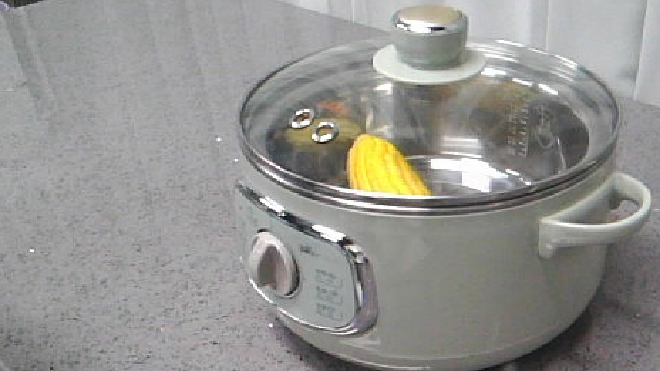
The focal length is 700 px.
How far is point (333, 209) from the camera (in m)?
0.360
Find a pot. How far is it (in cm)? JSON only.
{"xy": [453, 279], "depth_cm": 37.3}
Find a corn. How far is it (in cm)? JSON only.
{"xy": [376, 165], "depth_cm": 47.6}
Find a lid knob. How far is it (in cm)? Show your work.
Position in the image: (427, 33)
Edge pixels: (391, 36), (465, 36)
Apparent span = 465 − 391 = 74 px
Real span ≈ 4.4 cm
Depth = focal length × real span ÷ apparent span = 700 × 4.4 ÷ 74 = 41.6 cm
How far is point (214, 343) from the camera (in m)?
0.470
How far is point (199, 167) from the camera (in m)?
0.665
